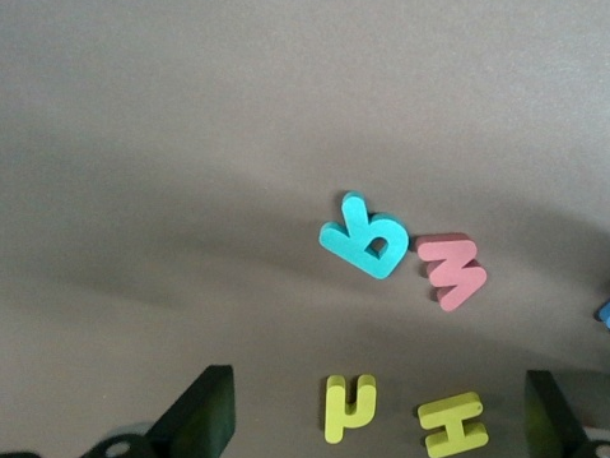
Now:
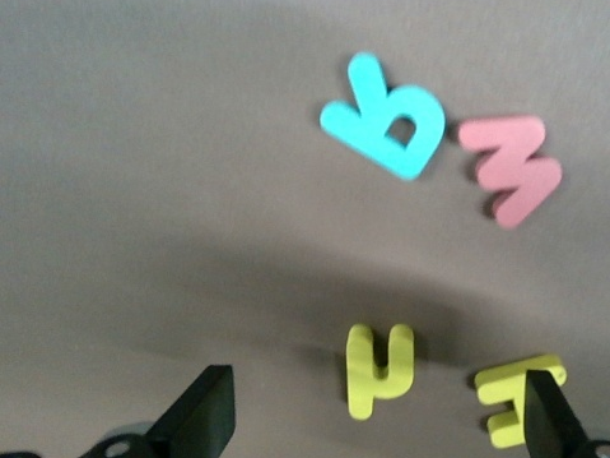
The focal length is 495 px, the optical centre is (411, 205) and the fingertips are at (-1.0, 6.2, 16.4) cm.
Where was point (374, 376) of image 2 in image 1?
[345, 411]
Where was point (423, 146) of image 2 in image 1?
[392, 258]
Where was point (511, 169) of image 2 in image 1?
[452, 273]
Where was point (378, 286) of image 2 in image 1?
[351, 347]
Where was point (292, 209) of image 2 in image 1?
[291, 296]
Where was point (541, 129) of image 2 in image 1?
[474, 247]
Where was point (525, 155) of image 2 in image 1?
[462, 264]
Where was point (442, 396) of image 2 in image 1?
[394, 424]
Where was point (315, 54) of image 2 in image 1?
[316, 189]
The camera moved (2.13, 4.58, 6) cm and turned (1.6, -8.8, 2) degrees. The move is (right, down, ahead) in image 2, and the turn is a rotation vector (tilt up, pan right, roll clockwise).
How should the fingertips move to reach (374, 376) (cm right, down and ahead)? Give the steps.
In image 1: (345, 411)
Lens distortion: small
Without the rotation = (345, 411) rotated by (-1.6, 8.8, -2) degrees = (429, 427)
Shift in x = 429 - 374 = 55 px
Pixels from centre = 429 - 411 = 18 px
Depth = (focal length × move right - pixels from centre × move ahead) / shift = (495 × 2.13 - 18 × 6) / 55 = (1054.35 - 108) / 55 = 946.35 / 55 = 17.2 cm
Right of the camera = (x - centre x) × depth / focal length = (374 - 411) × 17.2 / 495 = -1.3 cm
Down from the camera = (y - centre y) × depth / focal length = (376 - 205) × 17.2 / 495 = 5.9 cm
From the fingertips = (right, down, depth) - fingertips = (-1.3, 5.9, 17.2) - (-1.0, 6.2, 16.4) = (-0.3, -0.3, 0.8) cm
Would the fingertips close on that exact spot? maybe
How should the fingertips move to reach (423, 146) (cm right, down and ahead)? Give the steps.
In image 1: (392, 258)
Lens distortion: small
Without the rotation = (392, 258) rotated by (-1.6, 8.8, -2) degrees = (470, 272)
Shift in y = 272 - 146 = 126 px
Pixels from centre = 272 - 205 = 67 px
Depth = (focal length × move down - pixels from centre × move ahead) / shift = (495 × 4.58 - 67 × 6) / 126 = (2267.1 - 402) / 126 = 1865.1 / 126 = 14.8 cm
Right of the camera = (x - centre x) × depth / focal length = (423 - 411) × 14.8 / 495 = 0.4 cm
Down from the camera = (y - centre y) × depth / focal length = (146 - 205) × 14.8 / 495 = -1.8 cm
From the fingertips = (right, down, depth) - fingertips = (0.4, -1.8, 14.8) - (-1.0, 6.2, 16.4) = (1.4, -8.0, -1.6) cm
Would the fingertips close on that exact spot? no
